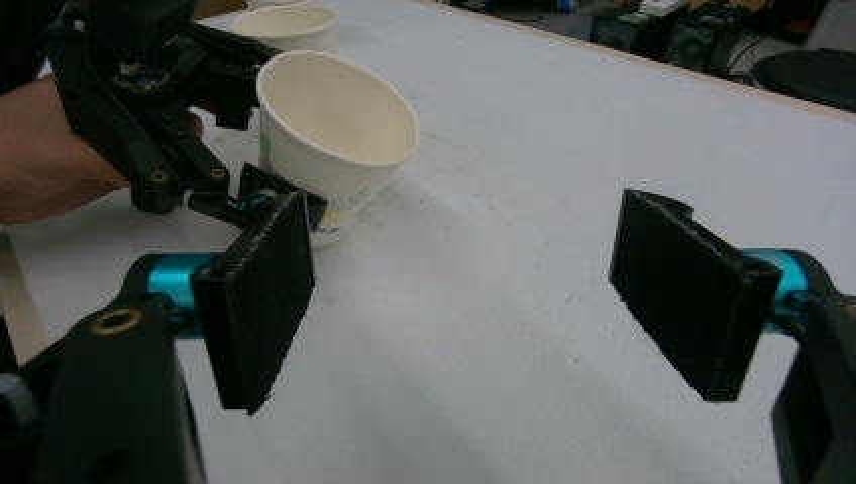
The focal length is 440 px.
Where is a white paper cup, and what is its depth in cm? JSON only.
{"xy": [340, 126], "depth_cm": 23.5}
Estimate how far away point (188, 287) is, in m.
0.079
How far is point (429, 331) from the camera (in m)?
0.206
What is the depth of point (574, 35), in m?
2.370
